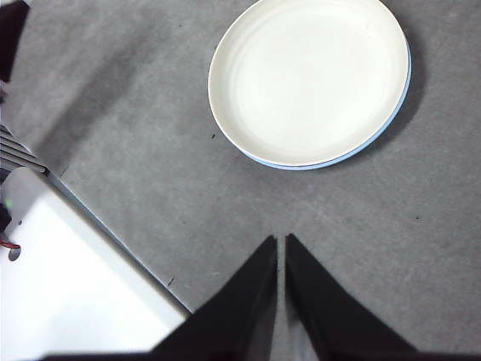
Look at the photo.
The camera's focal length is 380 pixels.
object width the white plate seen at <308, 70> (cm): 20
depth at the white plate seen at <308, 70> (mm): 410
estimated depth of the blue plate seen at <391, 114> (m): 0.34
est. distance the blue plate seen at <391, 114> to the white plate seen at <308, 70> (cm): 11
